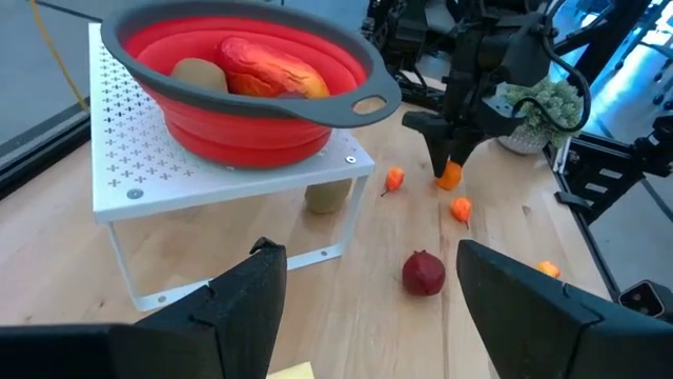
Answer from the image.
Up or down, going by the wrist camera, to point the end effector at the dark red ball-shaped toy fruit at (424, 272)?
down
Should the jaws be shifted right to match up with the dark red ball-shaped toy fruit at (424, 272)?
yes
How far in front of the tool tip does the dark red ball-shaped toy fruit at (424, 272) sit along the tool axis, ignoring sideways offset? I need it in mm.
213 mm
